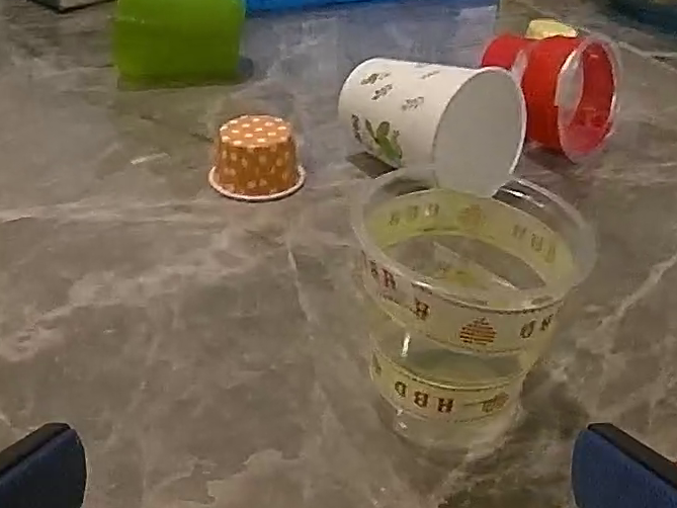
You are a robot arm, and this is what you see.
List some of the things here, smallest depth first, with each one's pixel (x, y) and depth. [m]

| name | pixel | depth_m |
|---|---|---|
| clear plastic cup | [478, 377] | 0.226 |
| white paper cup | [463, 128] | 0.351 |
| orange polka-dot baking cup | [255, 157] | 0.367 |
| red cup | [569, 84] | 0.396 |

